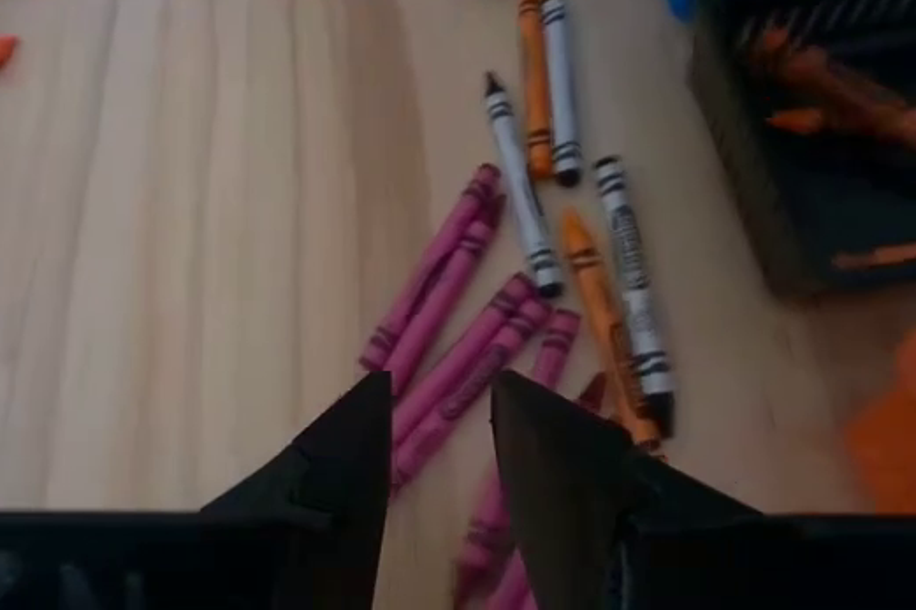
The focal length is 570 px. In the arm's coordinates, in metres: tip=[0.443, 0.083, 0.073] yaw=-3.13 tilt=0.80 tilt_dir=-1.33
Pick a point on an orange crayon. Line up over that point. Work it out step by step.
Orange crayon: at (535, 76)
Going straight down, the gripper lands at: (488, 455)
Offset right in the picture: about 0.028 m
Offset up in the picture: about 0.131 m
Picture right, in the arm's axes = (cos(yaw), sin(yaw)) = (cos(-3.13), sin(-3.13)) = (-1.000, -0.012)
Picture up, in the arm's axes = (-sin(yaw), cos(yaw)) = (0.012, -1.000)
Move = offset right * picture right + offset up * picture up = 0.028 * (-1.000, -0.012) + 0.131 * (0.012, -1.000) = (-0.026, -0.131) m
Goal = tip + move = (0.443, 0.083) + (-0.026, -0.131) = (0.417, -0.048) m
Length of the move = sqrt((-0.026)^2 + (-0.131)^2) = 0.134 m
Lined up already (within 0.02 m)? 0.134 >= 0.02, so no
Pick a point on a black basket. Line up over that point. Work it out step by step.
Black basket: at (841, 196)
Going straight down, the gripper lands at: (488, 455)
Offset right in the picture: about 0.115 m
Offset up in the picture: about 0.073 m
Picture right, in the arm's axes = (cos(yaw), sin(yaw)) = (cos(-3.13), sin(-3.13)) = (-1.000, -0.012)
Picture up, in the arm's axes = (-sin(yaw), cos(yaw)) = (0.012, -1.000)
Move = offset right * picture right + offset up * picture up = 0.115 * (-1.000, -0.012) + 0.073 * (0.012, -1.000) = (-0.114, -0.074) m
Goal = tip + move = (0.443, 0.083) + (-0.114, -0.074) = (0.329, 0.009) m
Length of the move = sqrt((-0.114)^2 + (-0.074)^2) = 0.136 m
Lined up already (within 0.02 m)? 0.136 >= 0.02, so no
